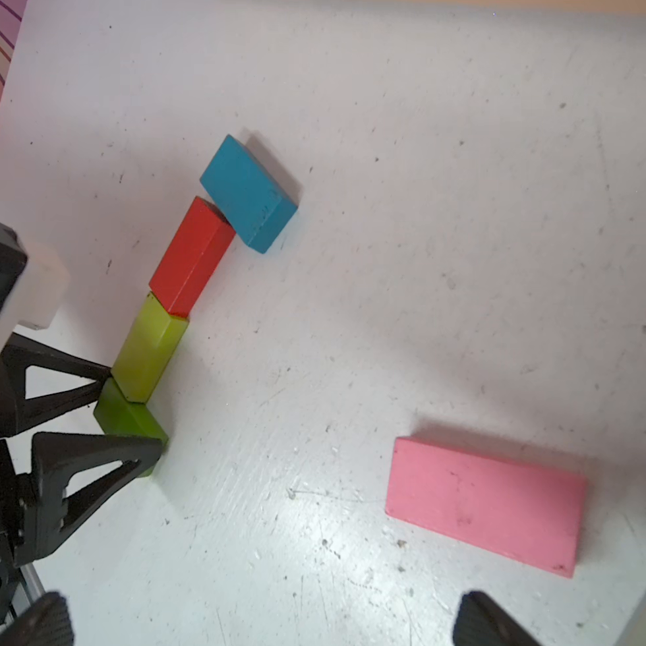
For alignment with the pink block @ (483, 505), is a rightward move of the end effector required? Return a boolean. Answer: True
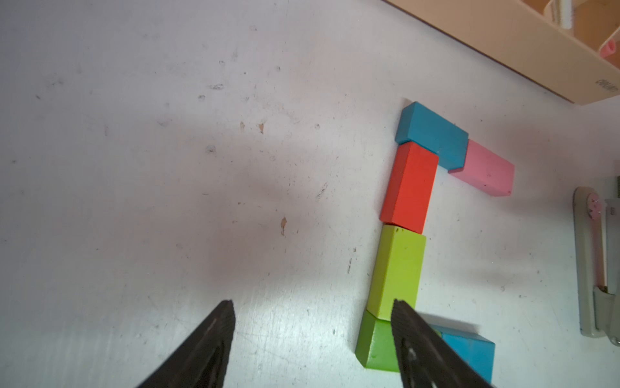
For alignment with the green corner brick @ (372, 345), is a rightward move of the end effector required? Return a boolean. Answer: True
